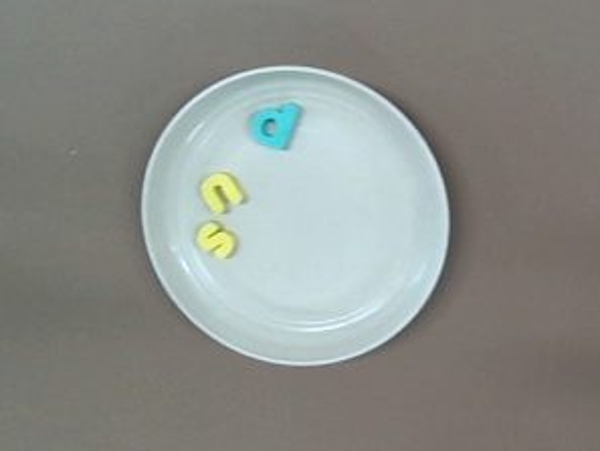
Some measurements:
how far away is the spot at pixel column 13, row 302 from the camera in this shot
Around 59.5cm.

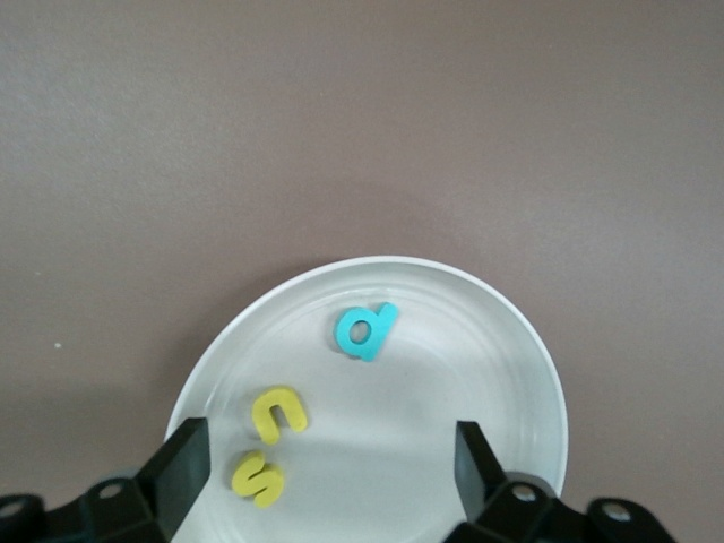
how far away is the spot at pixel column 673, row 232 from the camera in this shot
Around 27.1cm.

